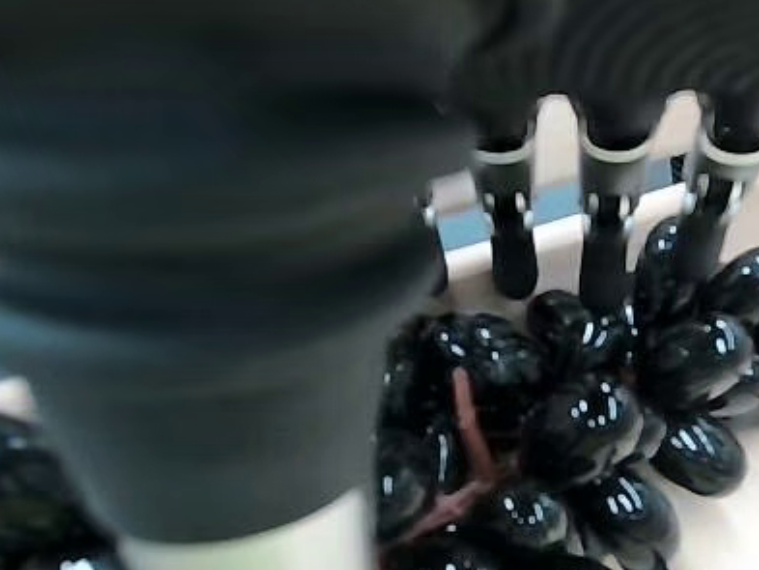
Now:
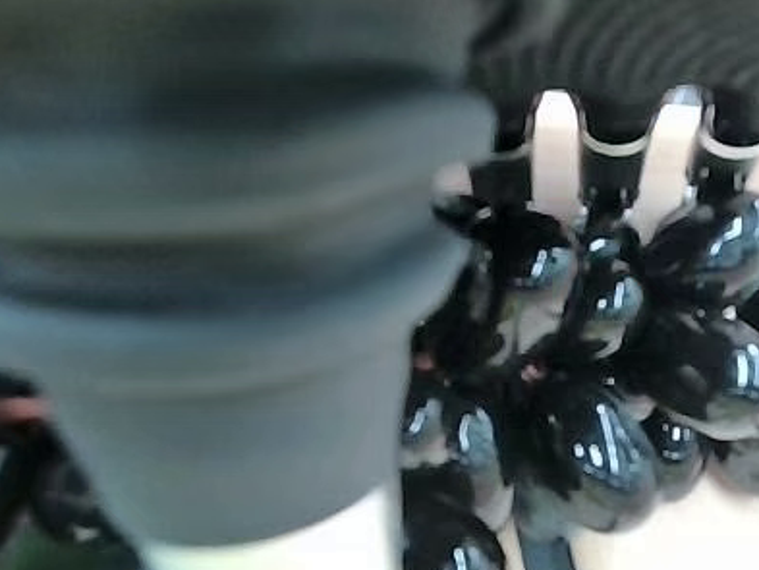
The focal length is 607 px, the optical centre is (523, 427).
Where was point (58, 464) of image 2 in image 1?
out of view
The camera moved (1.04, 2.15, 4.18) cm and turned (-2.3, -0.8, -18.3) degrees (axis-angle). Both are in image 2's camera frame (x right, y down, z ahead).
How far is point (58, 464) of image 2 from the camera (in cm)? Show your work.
Match in image 1: out of view, so can't triangulate
Depth by eye: about 11.0 cm
